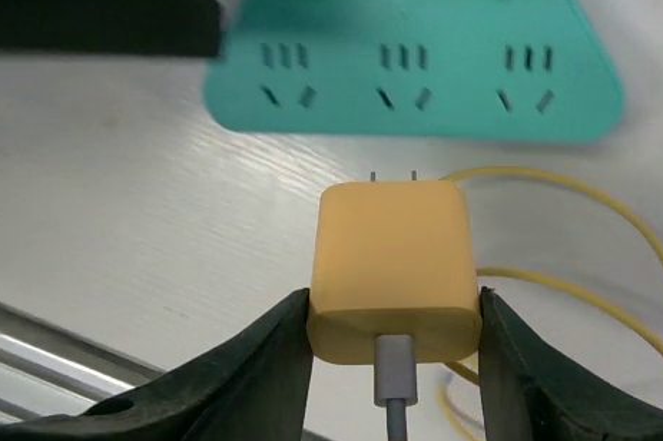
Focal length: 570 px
farther from lens, the yellow plug or the teal triangular power strip: The teal triangular power strip.
object width the yellow plug: 4.0 cm.
